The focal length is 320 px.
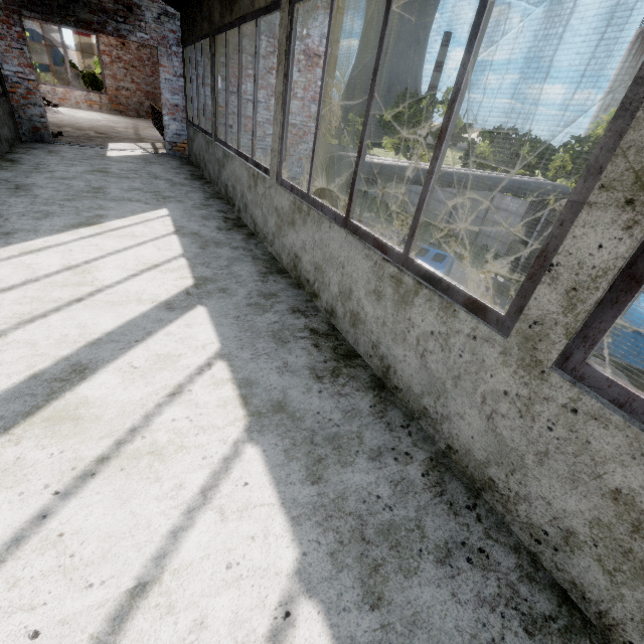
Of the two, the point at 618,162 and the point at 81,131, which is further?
the point at 81,131

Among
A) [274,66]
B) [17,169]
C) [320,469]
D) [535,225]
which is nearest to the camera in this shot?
[320,469]

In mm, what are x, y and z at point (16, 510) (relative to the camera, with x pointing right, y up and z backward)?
(-1228, -759, -1295)

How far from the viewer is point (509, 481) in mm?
1526

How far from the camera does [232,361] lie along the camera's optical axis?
222 cm

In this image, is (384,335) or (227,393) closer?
(227,393)

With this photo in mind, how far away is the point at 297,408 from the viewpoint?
1970 millimetres

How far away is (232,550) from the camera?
1.30 m

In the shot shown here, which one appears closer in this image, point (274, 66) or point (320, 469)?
point (320, 469)

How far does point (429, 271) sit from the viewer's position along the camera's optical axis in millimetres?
1827

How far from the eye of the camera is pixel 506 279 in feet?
59.6

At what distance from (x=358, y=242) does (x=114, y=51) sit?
18.8m

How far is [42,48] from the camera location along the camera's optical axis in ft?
215

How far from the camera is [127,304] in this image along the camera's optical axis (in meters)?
2.59

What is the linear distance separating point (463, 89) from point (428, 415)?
1.72 m

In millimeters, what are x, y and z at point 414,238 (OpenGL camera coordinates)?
(545, 491, -1906)

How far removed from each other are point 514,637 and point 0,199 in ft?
20.2

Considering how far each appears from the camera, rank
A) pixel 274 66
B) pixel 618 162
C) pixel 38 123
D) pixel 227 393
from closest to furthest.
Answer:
pixel 618 162 < pixel 227 393 < pixel 38 123 < pixel 274 66

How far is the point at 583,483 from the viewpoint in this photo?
4.10ft

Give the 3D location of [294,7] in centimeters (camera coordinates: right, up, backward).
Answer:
(-24, 271, -277)

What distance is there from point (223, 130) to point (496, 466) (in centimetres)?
992

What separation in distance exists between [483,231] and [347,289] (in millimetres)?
24086

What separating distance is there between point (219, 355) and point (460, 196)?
26.4 m
